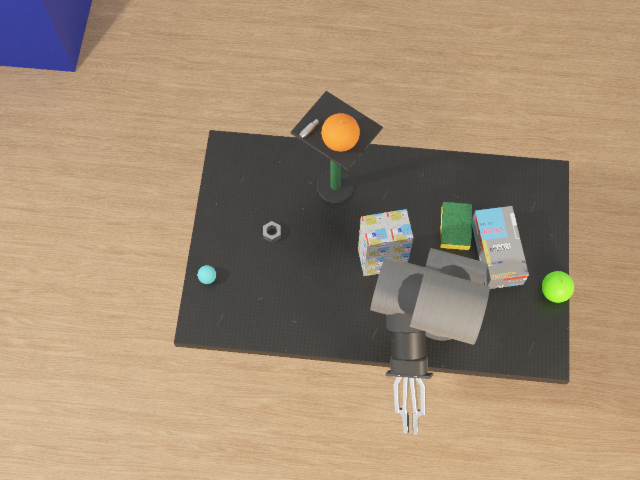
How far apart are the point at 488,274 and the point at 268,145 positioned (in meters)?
0.590

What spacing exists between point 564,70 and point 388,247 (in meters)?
1.661

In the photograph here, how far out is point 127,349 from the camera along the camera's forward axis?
282.9 centimetres

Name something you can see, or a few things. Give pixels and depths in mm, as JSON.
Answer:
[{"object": "box", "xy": [384, 239], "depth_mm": 1822}, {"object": "nut", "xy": [269, 227], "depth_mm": 2016}]

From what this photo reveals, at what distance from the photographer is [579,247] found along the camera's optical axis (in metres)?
2.950

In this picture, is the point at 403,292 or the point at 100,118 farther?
the point at 100,118

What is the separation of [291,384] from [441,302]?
4.353ft

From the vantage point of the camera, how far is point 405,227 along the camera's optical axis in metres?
1.832

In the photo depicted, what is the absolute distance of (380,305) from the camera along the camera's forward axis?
1.683m

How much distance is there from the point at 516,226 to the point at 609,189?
1210mm

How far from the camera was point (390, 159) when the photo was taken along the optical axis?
209.2 cm

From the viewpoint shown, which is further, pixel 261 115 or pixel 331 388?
pixel 261 115

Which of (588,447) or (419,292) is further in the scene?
(588,447)

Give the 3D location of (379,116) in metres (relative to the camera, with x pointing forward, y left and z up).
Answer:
(3.142, -0.206, 0.429)

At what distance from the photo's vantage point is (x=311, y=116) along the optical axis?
72.06 inches

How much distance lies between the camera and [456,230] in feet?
6.531

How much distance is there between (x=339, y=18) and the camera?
10.823 ft

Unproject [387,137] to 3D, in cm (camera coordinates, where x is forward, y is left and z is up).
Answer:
(311.0, -23.2, 35.2)
